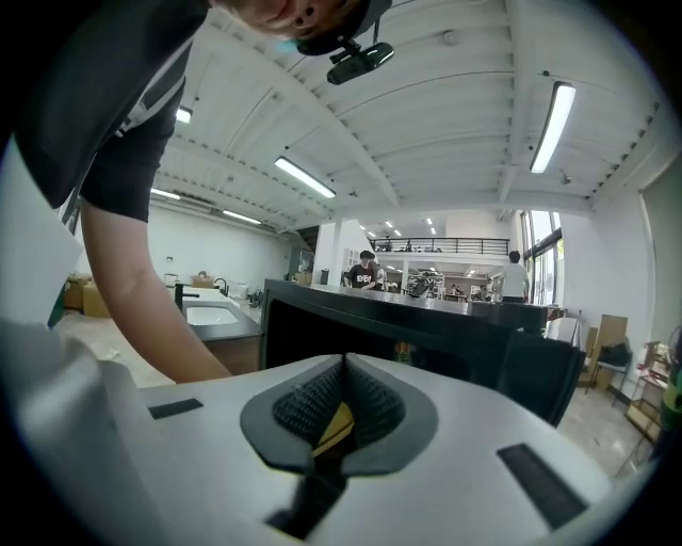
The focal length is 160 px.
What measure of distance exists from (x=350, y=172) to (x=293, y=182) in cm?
110.6

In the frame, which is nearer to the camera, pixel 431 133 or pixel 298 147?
pixel 431 133

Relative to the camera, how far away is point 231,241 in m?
4.38

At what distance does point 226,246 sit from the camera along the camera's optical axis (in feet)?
14.09

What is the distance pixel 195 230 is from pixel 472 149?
6.74m

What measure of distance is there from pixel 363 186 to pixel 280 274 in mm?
3928

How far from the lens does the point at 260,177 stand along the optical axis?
2.53 meters

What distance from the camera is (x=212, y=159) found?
1.88 meters

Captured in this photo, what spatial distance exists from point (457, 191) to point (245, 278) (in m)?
5.98

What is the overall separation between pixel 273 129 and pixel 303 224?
108.38 inches

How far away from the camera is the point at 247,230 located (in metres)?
4.63

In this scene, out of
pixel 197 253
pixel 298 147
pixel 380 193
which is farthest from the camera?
pixel 197 253

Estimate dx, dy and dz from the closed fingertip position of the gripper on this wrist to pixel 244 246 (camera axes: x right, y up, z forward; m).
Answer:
(-3.127, 0.857, 4.474)

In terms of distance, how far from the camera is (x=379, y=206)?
3454 mm

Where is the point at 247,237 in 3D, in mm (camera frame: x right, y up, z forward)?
(-3067, 1119, 4633)

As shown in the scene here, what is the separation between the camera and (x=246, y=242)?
4611 millimetres

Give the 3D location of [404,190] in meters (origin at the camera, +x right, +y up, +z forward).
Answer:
(1.211, 1.649, 2.926)

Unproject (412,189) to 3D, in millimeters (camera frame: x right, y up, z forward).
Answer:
(1373, 1659, 2868)

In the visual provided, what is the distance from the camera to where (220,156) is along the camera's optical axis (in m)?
1.86

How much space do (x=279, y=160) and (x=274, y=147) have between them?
24.0 centimetres

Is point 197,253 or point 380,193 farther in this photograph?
point 197,253

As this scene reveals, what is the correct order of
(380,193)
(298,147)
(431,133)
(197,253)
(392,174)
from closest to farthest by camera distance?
1. (431,133)
2. (298,147)
3. (392,174)
4. (380,193)
5. (197,253)

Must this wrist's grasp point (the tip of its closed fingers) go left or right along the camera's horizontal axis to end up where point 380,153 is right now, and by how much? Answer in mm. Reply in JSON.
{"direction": "right", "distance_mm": 556}

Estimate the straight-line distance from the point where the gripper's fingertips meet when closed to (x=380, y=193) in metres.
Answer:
3.50

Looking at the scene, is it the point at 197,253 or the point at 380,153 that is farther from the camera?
the point at 197,253

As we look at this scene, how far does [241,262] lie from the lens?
14.812 feet
